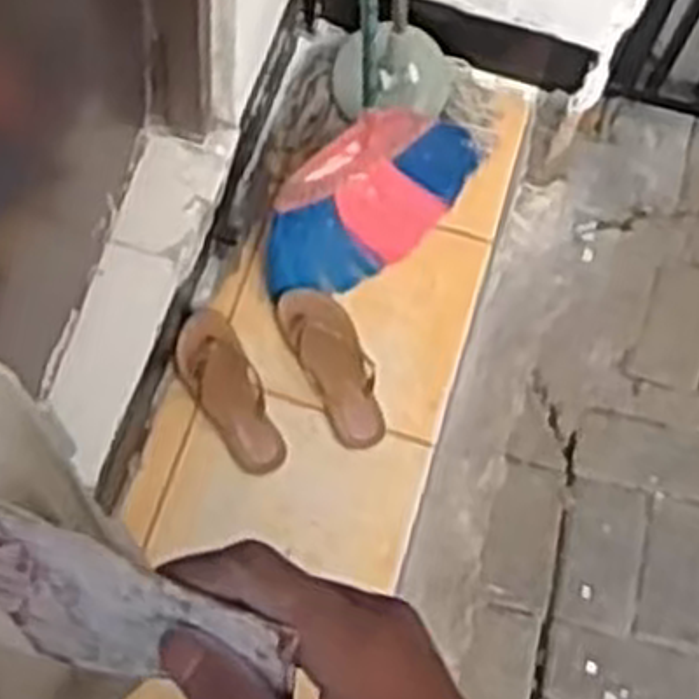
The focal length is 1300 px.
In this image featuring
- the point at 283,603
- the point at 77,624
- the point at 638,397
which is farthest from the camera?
the point at 638,397

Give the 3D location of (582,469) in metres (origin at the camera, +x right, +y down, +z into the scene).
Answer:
(0.334, 0.171, 1.977)

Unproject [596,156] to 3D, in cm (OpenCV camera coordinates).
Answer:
(39.8, -31.7, 217.6)

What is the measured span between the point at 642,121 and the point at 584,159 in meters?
0.144

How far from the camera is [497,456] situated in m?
1.965

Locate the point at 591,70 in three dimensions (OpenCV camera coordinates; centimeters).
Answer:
(32.8, -38.3, 181.7)

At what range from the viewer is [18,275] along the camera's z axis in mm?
1438

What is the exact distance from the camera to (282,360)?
166.5 cm

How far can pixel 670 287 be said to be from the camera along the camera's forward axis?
6.891 ft

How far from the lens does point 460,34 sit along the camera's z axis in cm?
180.9

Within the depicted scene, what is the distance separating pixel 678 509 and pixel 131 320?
2.900 feet

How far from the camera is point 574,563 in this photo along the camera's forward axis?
192.3 centimetres

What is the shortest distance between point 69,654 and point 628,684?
60.29 inches

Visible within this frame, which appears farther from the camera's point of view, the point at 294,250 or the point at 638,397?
the point at 638,397

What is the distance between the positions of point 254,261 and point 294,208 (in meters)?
0.102

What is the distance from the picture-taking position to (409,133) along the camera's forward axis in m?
1.707

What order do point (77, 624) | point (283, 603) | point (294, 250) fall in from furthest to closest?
point (294, 250) > point (77, 624) > point (283, 603)

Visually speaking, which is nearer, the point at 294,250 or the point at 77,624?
the point at 77,624

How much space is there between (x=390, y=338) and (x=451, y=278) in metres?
0.125

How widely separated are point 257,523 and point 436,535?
39.9 cm

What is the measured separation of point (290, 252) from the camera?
1.719 m

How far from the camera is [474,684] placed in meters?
1.858

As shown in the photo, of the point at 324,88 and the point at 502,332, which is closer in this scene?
the point at 324,88
